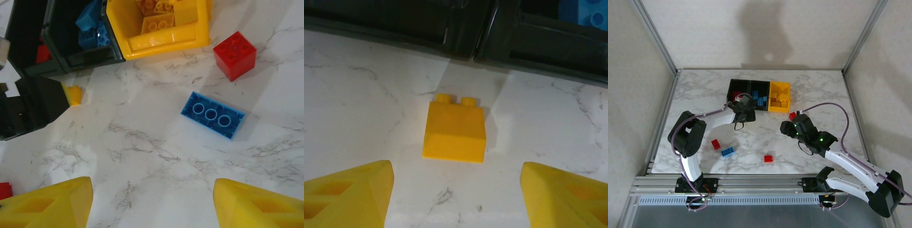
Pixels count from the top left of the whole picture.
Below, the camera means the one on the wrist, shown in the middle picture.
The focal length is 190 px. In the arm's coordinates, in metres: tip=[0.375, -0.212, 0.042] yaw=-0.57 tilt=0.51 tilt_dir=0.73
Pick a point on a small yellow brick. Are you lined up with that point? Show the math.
Small yellow brick: at (454, 130)
Going straight down, the gripper lands at: (450, 155)
Gap right in the picture ≈ -0.001 m
Gap up in the picture ≈ 0.021 m
Picture right, in the arm's axes = (cos(yaw), sin(yaw)) = (cos(-0.57), sin(-0.57)) = (0.842, -0.540)
Picture up, in the arm's axes = (-sin(yaw), cos(yaw)) = (0.540, 0.842)
Move = gap right × picture right + gap up × picture up = -0.001 × (0.842, -0.540) + 0.021 × (0.540, 0.842) = (0.010, 0.018) m
Goal = tip + move = (0.375, -0.212) + (0.010, 0.018) = (0.385, -0.194) m
Length of the move = √(0.010² + 0.018²) = 0.021 m
Lined up (within 0.02 m)? 0.021 ≥ 0.02, so no
